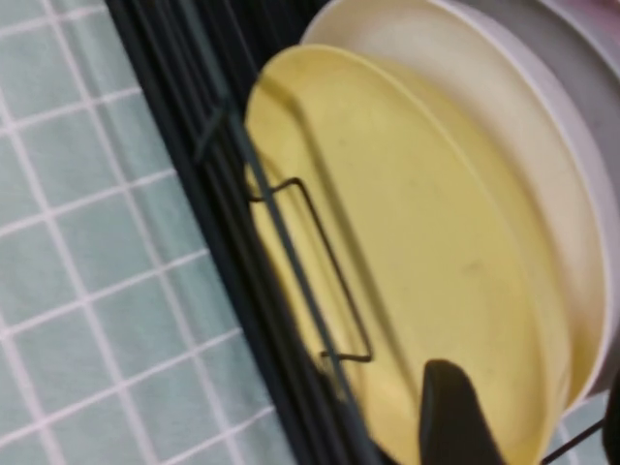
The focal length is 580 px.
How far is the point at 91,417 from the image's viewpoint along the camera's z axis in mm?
316

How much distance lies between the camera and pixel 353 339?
301mm

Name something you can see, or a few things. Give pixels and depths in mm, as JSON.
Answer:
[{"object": "rack", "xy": [320, 271], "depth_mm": 305}]

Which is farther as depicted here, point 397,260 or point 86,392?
point 86,392

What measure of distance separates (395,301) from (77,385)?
0.583 ft

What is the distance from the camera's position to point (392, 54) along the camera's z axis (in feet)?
0.726

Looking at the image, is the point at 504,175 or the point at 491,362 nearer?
the point at 504,175

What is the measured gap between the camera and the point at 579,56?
198 millimetres

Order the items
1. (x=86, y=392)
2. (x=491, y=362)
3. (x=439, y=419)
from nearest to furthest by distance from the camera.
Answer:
(x=439, y=419)
(x=491, y=362)
(x=86, y=392)

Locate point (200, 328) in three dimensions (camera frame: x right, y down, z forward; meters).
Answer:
(-0.059, 0.052, 0.340)

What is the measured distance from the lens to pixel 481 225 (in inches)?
8.16

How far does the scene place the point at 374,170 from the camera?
0.801 feet

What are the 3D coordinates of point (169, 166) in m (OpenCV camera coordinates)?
(-0.078, -0.043, 0.343)

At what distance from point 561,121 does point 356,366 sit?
0.168m

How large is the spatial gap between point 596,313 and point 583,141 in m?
0.056

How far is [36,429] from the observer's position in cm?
30.7

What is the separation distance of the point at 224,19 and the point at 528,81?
0.220 metres

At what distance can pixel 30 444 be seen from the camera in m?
0.305
